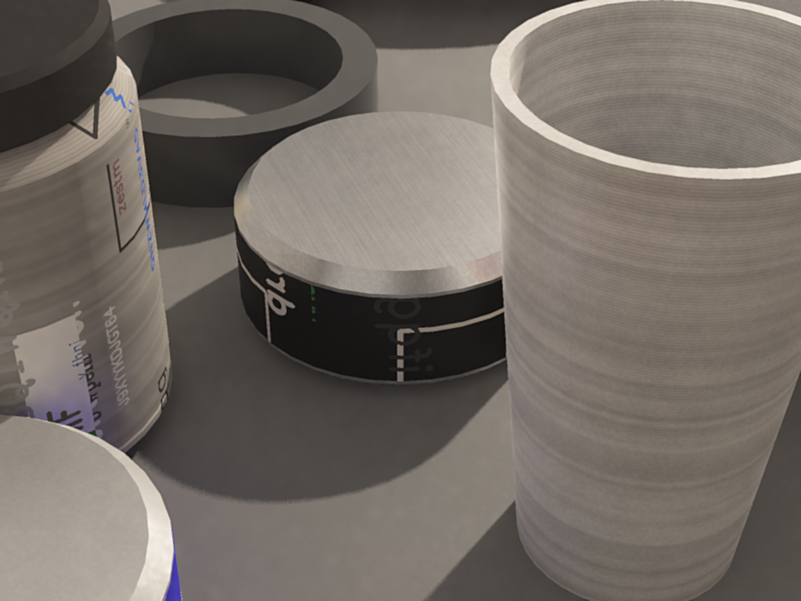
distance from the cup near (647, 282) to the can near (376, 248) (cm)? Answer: 11.2 cm
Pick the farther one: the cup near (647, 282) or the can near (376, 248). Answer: The can
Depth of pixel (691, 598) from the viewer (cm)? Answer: 28.0 cm
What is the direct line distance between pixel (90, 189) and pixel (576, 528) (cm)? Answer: 11.7 cm
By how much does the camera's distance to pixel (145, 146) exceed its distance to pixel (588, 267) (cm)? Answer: 16.8 cm
